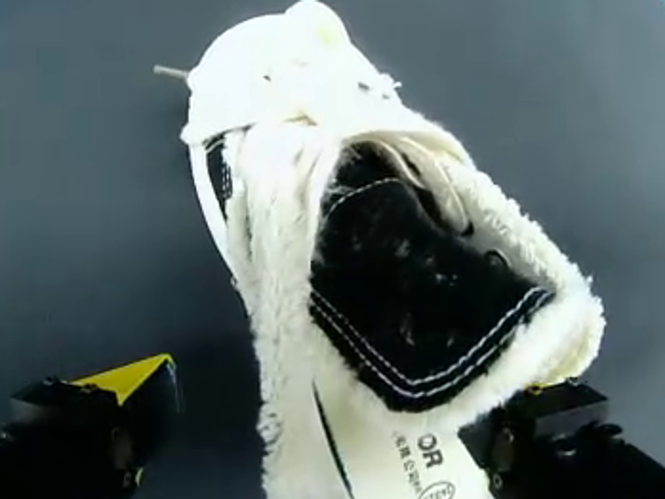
1. Pixel (x=4, y=269) is how far from the camera? Spell it out.
one hundred fifty millimetres
2. Distance from pixel (x=4, y=269) to pixel (x=618, y=132)? Spell it out.
four hundred five millimetres
3. Estimate the real-world distance between pixel (x=130, y=35) and pixel (x=40, y=395). Spell it out.
two hundred five millimetres
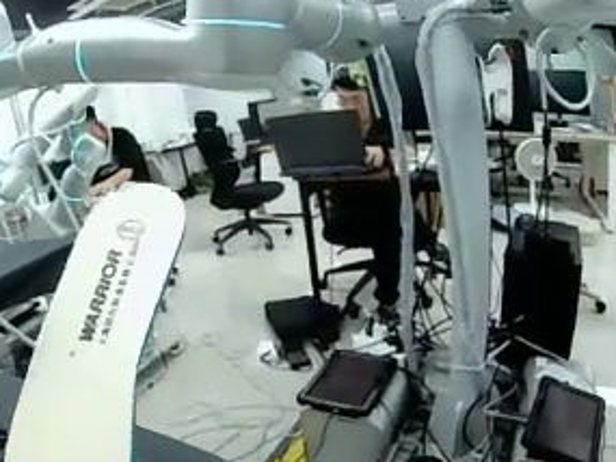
4. Pixel (x=191, y=290) is how far from the camera? Spell it out.
two thousand nine hundred forty millimetres
5. Distance from pixel (x=442, y=406) to the insole at (x=87, y=439)? Spell it out.
one thousand one hundred one millimetres
6. Estimate the real-world distance between pixel (x=104, y=318) and pixel (x=452, y=111). Spell it out.
eight hundred millimetres
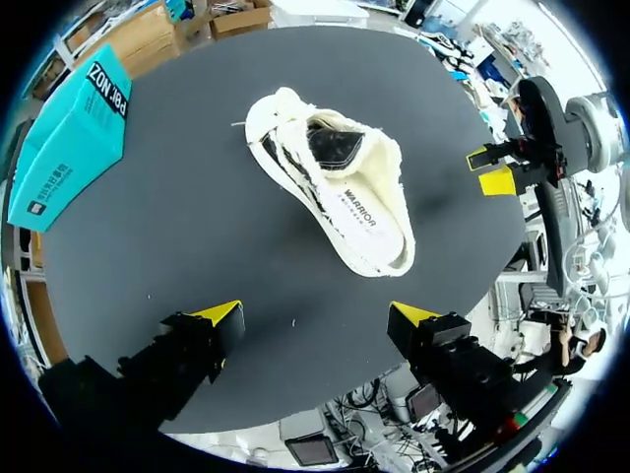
7. Pixel (x=382, y=129) is how far from the camera? Spell it out.
two hundred eighty-seven millimetres
8. Distance from pixel (x=285, y=285) to pixel (x=294, y=317)? Spell it out.
forty millimetres
9. Estimate the real-world distance between pixel (x=230, y=207) and pixel (x=303, y=160). Spell it out.
one hundred twenty-two millimetres
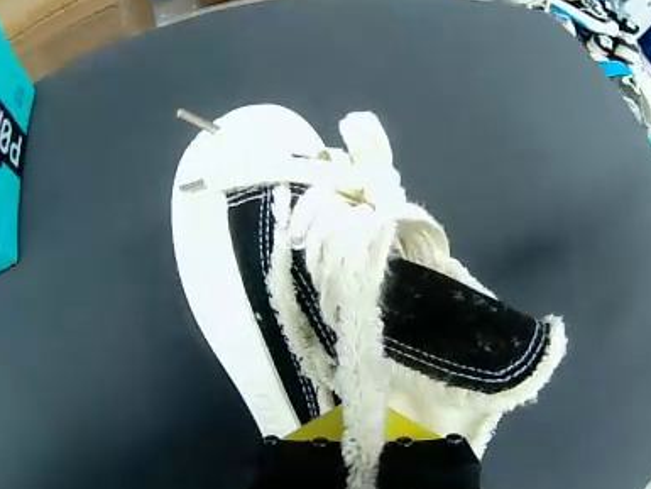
10. Pixel (x=557, y=241) is how far from the camera? Spell it out.
two hundred eighty millimetres
11. Distance from pixel (x=557, y=241) to pixel (x=181, y=364)? Spell it out.
three hundred twenty-eight millimetres
12. Estimate the real-world distance between pixel (x=570, y=12) and pixel (x=139, y=325). Spell it out.
one thousand three hundred fifty-seven millimetres
